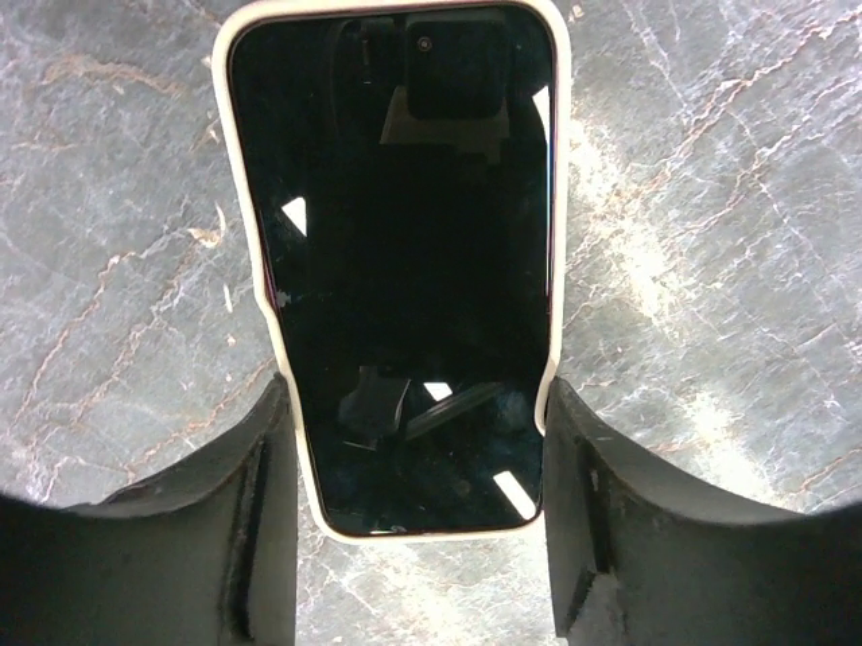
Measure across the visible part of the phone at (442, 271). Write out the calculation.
Physical size ~ 8.1 cm
Edges: (253, 271), (563, 271)
Size in the image = 563 - 253 = 310 px
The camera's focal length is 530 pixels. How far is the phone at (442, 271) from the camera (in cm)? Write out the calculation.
Depth = focal length * physical size / size in the image = 530 * 8.1 / 310 = 13.8 cm
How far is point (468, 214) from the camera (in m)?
0.132
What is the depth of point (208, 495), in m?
0.072
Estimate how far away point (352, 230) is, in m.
0.133
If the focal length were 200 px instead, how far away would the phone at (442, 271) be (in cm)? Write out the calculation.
Depth = focal length * physical size / size in the image = 200 * 8.1 / 310 = 5.2 cm
